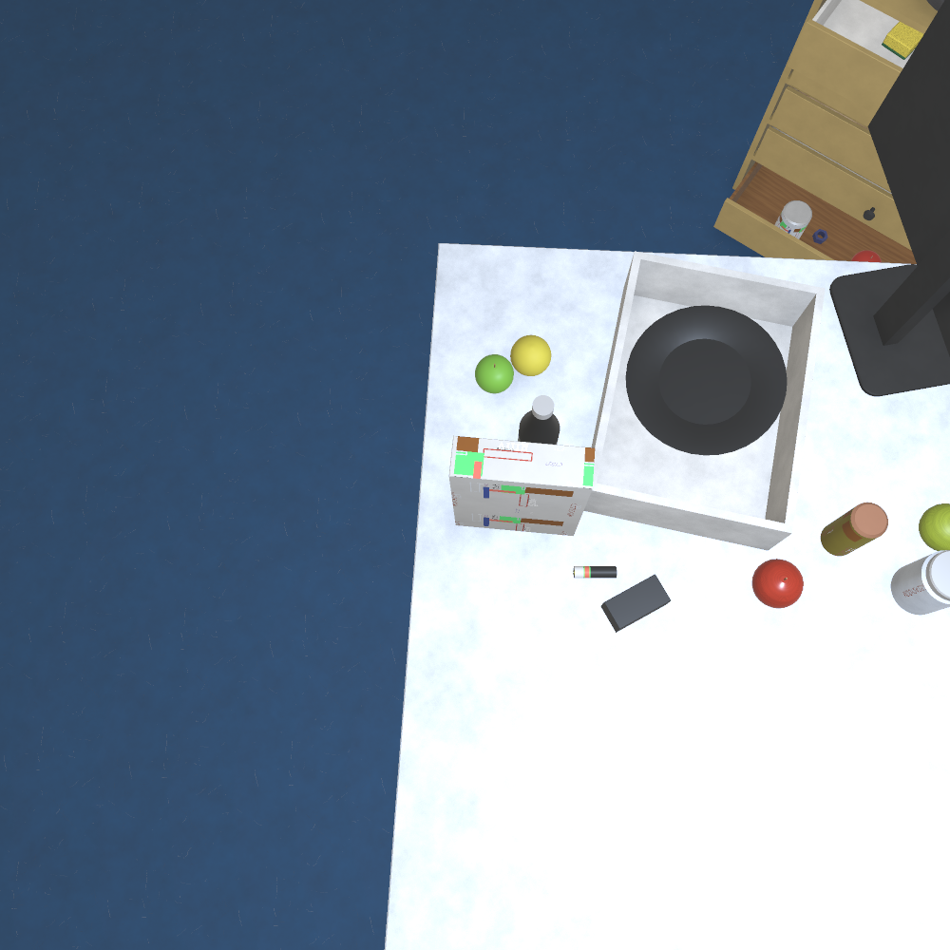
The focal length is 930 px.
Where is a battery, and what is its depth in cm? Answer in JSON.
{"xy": [595, 572], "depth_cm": 141.9}
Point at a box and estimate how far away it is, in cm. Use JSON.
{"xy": [520, 484], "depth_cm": 120.6}
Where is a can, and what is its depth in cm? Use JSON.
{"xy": [854, 529], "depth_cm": 132.0}
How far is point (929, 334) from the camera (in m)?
1.53
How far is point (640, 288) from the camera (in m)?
1.54
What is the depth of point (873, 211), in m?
2.26
